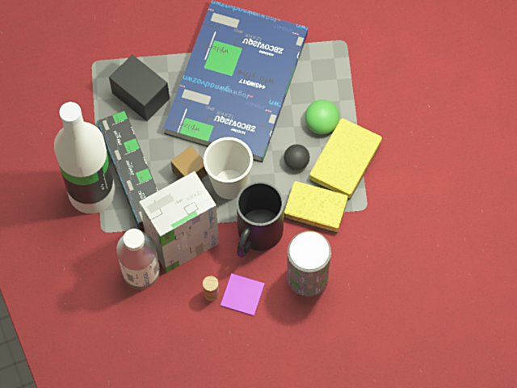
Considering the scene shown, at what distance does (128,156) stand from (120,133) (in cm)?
4.3

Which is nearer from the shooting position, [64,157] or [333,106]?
[64,157]

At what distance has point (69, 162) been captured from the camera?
239.1 cm

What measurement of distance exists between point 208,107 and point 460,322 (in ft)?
1.77

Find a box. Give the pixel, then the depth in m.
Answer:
[128,162], 2.560 m

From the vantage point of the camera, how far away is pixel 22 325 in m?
2.50

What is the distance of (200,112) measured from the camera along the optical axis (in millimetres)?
2610

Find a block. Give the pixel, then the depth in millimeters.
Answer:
(188,164), 2554 millimeters

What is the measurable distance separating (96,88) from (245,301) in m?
0.45

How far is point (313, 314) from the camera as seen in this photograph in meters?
2.50

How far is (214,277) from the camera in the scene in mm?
2473

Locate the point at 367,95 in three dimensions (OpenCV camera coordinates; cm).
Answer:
(18.0, -16.3, 264.6)

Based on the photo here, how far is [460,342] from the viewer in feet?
8.14

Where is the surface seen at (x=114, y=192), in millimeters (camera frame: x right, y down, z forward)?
(-233, -2, 2571)

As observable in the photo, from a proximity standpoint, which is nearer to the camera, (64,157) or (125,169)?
(64,157)

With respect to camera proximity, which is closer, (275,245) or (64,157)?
(64,157)

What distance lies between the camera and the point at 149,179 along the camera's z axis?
2.55 m

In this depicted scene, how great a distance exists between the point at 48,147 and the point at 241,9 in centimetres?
40.0

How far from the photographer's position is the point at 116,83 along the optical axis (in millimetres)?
2591
